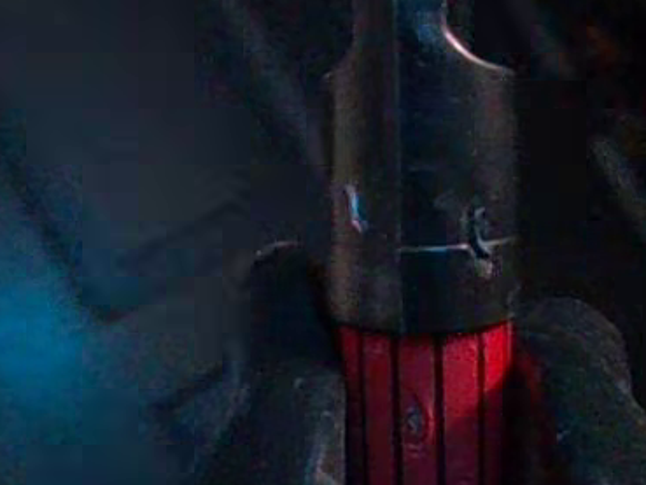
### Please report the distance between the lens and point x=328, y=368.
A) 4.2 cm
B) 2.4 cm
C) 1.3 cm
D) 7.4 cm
D)

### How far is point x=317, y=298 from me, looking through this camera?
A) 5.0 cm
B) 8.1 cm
B)

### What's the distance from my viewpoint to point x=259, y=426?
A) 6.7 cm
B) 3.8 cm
A)

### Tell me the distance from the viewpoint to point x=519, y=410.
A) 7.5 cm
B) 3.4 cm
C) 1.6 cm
A)

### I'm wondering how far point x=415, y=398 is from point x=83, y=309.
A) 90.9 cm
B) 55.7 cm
B)

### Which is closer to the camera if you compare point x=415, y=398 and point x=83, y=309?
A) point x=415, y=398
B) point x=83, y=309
A)

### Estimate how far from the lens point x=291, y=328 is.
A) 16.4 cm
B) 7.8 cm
B)

